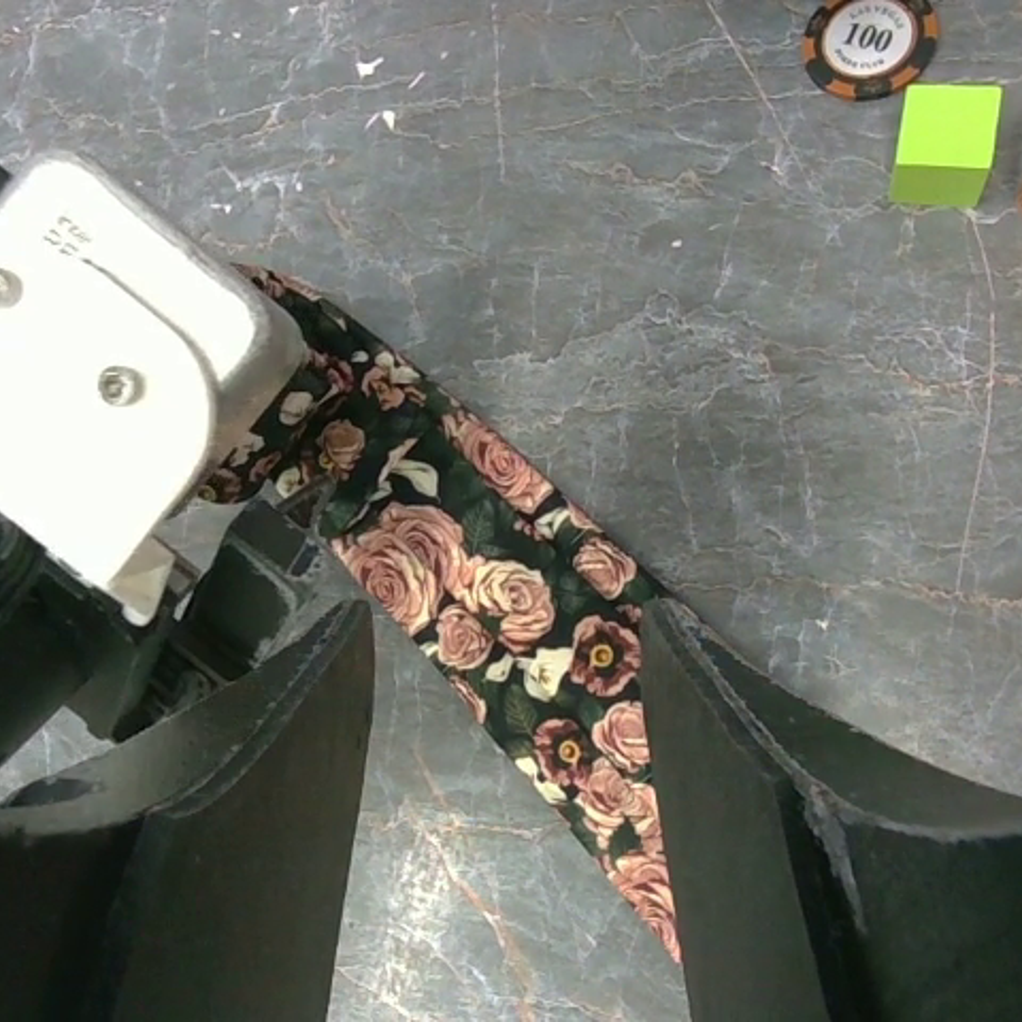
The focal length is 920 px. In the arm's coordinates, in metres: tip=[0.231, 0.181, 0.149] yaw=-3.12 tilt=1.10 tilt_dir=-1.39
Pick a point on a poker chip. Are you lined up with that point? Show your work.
Poker chip: pixel (893, 43)
Spot straight below the gripper: (650, 651)
Offset right in the image ≈ 0.083 m
Offset up in the image ≈ 0.184 m
Image right, in the arm's axes = (cos(yaw), sin(yaw)) = (cos(-3.12), sin(-3.12)) = (-1.000, -0.022)
Image up, in the arm's axes = (-sin(yaw), cos(yaw)) = (0.022, -1.000)
Move = offset right * image right + offset up * image up = 0.083 * (-1.000, -0.022) + 0.184 * (0.022, -1.000) = (-0.079, -0.186) m
New position = tip + move = (0.231, 0.181) + (-0.079, -0.186) = (0.152, -0.005) m
Distance to move = sqrt((-0.079)^2 + (-0.186)^2) = 0.202 m
Lined up (within 0.02 m)? 0.202 >= 0.02, so no
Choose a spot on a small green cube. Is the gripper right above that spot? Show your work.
Small green cube: pixel (948, 111)
Spot straight below the gripper: (650, 651)
Offset right in the image ≈ 0.093 m
Offset up in the image ≈ 0.146 m
Image right, in the arm's axes = (cos(yaw), sin(yaw)) = (cos(-3.12), sin(-3.12)) = (-1.000, -0.022)
Image up, in the arm's axes = (-sin(yaw), cos(yaw)) = (0.022, -1.000)
Move = offset right * image right + offset up * image up = 0.093 * (-1.000, -0.022) + 0.146 * (0.022, -1.000) = (-0.090, -0.148) m
New position = tip + move = (0.231, 0.181) + (-0.090, -0.148) = (0.141, 0.033) m
Distance to move = sqrt((-0.090)^2 + (-0.148)^2) = 0.173 m
Lined up (within 0.02 m)? 0.173 >= 0.02, so no
